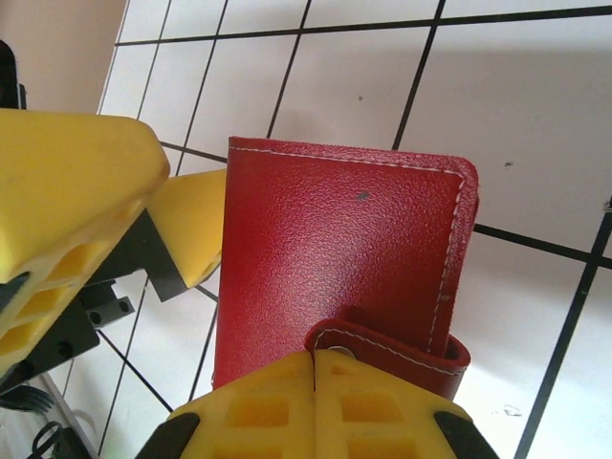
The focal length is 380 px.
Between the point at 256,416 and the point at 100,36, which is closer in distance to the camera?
the point at 256,416

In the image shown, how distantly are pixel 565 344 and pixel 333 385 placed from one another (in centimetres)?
12.6

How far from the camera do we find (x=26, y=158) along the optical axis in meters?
0.07

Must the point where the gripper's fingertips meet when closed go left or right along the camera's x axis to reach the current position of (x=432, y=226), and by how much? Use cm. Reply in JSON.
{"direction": "right", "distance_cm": 2.6}

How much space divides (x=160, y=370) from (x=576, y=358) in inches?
11.36

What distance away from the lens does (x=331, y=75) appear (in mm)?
240

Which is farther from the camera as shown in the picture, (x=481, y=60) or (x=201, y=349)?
(x=201, y=349)

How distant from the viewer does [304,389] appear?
7.1 cm

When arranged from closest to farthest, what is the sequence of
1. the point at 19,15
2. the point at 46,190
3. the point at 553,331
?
the point at 46,190
the point at 553,331
the point at 19,15

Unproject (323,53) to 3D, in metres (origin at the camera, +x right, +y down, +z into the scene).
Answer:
(0.012, -0.118, 0.247)

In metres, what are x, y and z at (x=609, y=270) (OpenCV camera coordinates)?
(0.117, 0.014, 0.144)

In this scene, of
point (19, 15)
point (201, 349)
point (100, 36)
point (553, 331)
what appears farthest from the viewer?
point (100, 36)

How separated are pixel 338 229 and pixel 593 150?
12.7 centimetres

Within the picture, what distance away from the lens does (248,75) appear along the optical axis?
291 millimetres

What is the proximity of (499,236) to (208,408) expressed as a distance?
0.15 m

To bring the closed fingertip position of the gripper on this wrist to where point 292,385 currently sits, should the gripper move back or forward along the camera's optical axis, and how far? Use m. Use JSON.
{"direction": "back", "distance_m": 0.020}

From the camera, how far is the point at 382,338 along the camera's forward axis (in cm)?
9.0

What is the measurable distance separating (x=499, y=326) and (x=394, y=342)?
0.326ft

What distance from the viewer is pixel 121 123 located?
0.273 feet

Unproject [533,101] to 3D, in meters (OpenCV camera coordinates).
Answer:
(0.102, -0.059, 0.167)

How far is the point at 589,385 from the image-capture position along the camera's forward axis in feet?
0.47

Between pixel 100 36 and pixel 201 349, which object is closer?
pixel 201 349

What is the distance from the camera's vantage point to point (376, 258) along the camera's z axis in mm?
91

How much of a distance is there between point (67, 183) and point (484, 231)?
0.536 feet

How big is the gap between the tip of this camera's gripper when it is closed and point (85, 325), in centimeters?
9.9

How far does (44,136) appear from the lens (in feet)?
0.24

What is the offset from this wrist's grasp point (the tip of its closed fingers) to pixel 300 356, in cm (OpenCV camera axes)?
(-0.3, -0.7, -0.7)
